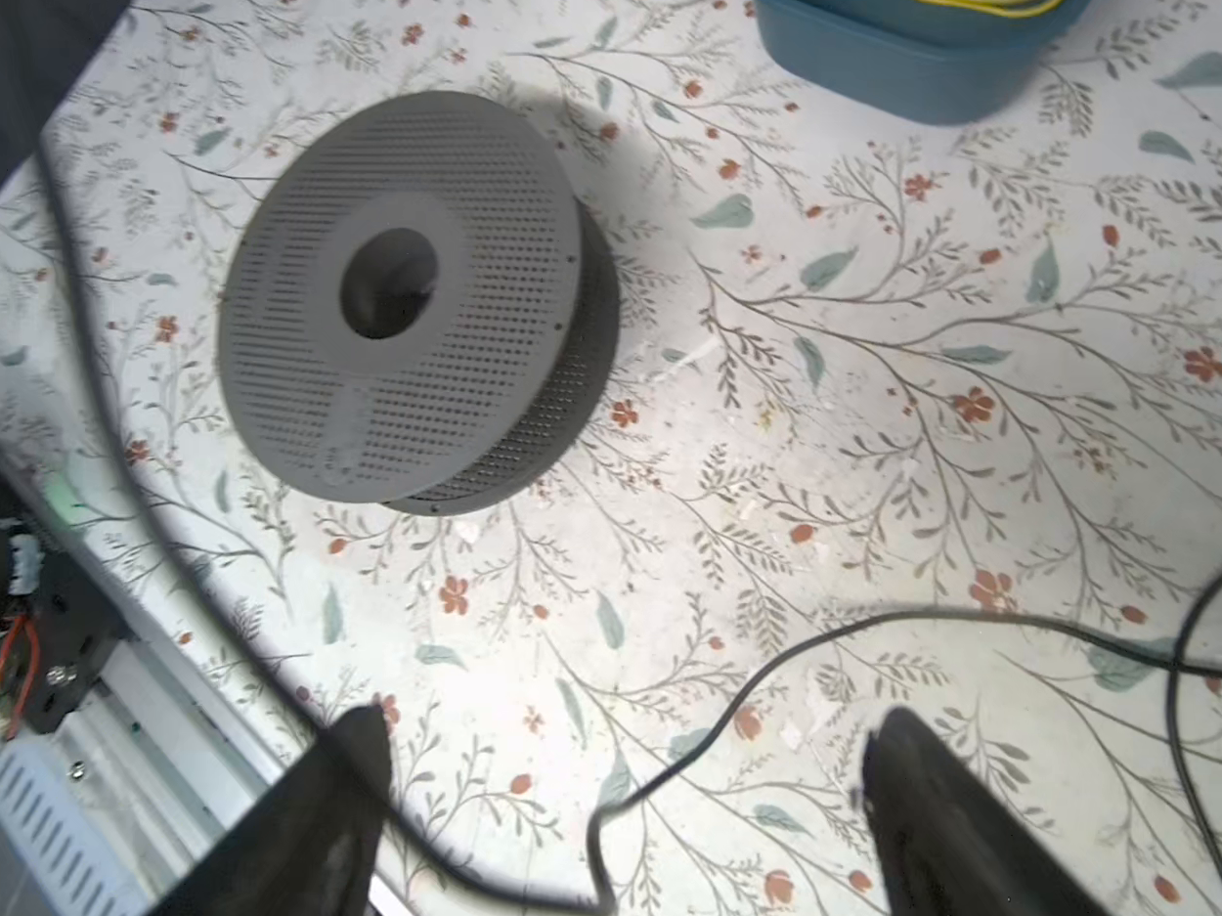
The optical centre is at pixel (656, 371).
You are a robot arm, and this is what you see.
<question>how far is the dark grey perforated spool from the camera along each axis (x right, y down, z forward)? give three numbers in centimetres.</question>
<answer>(-9.7, -1.2, 30.4)</answer>
